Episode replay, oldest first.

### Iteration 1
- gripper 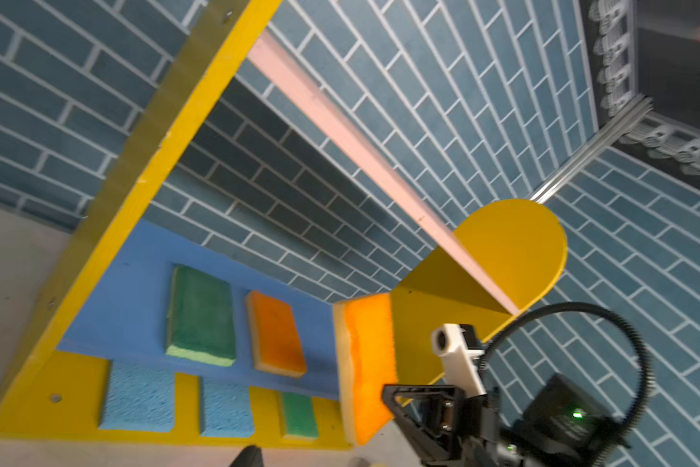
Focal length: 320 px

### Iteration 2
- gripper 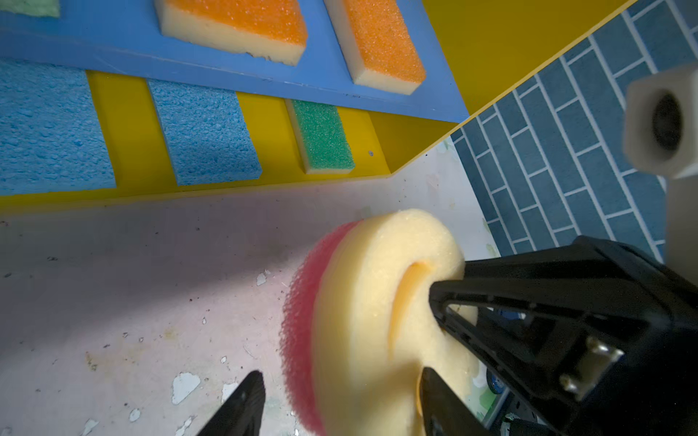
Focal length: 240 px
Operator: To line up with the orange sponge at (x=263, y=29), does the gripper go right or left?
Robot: left
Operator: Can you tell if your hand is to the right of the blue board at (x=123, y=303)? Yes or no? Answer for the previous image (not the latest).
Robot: Yes
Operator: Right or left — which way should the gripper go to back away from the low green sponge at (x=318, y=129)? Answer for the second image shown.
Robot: right
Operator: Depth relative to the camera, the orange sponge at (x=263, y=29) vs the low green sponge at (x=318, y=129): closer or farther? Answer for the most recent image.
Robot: closer
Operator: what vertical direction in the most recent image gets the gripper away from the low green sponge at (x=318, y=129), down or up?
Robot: down
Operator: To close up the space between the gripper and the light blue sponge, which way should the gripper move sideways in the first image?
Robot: left
